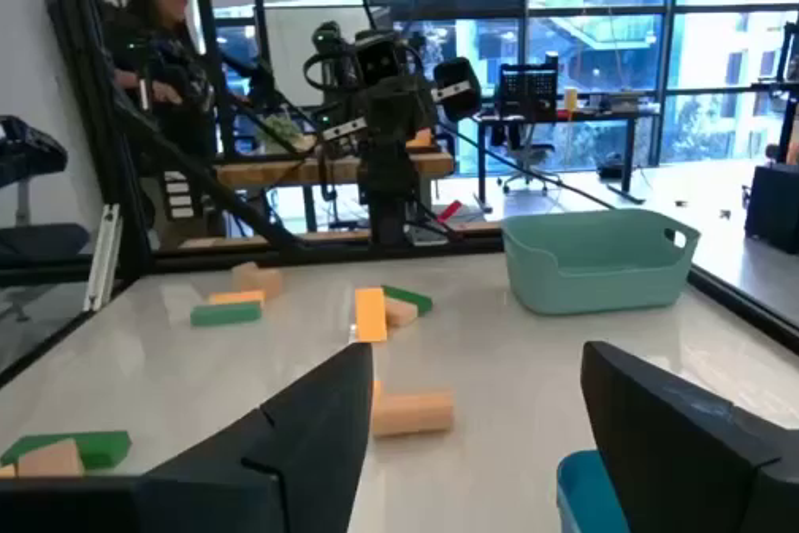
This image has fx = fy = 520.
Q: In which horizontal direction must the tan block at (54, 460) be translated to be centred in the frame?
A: Right
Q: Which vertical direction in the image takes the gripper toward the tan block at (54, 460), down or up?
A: Down
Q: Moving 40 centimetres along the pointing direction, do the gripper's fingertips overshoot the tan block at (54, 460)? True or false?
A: True
